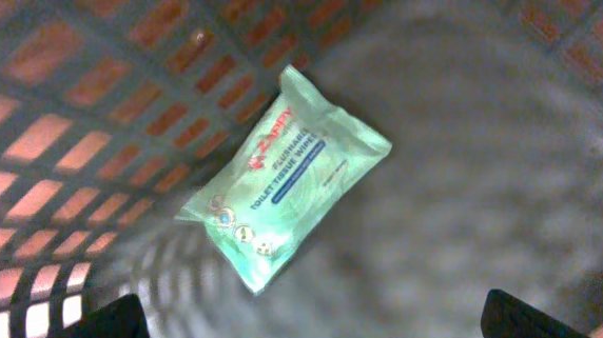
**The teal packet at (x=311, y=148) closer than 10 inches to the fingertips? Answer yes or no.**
Yes

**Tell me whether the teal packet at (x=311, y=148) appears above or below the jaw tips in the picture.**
Above

